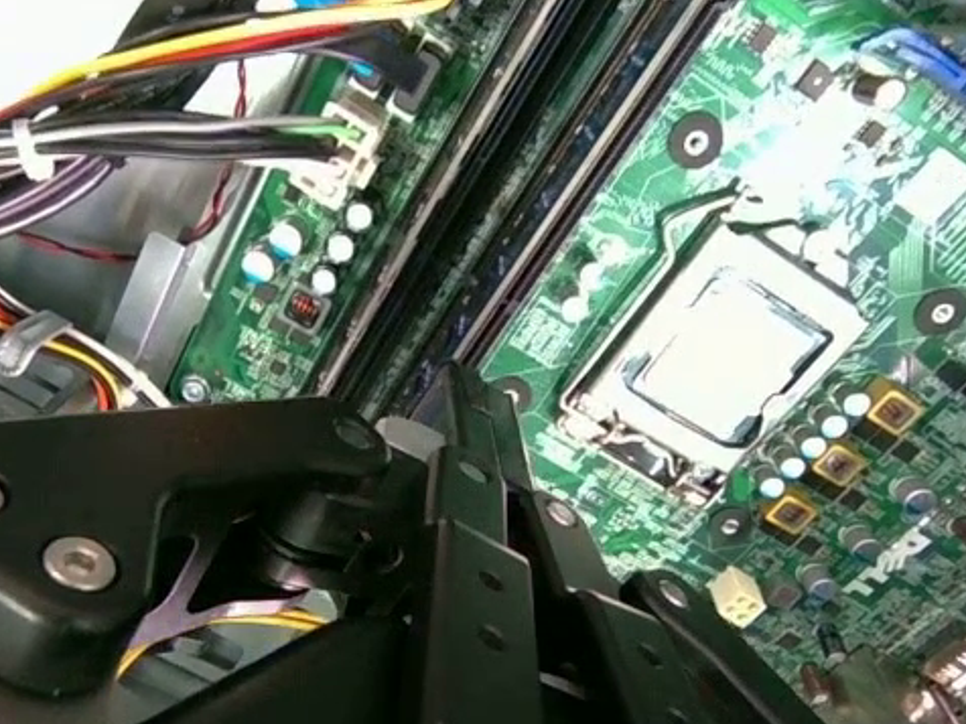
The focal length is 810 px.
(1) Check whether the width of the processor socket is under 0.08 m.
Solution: Yep
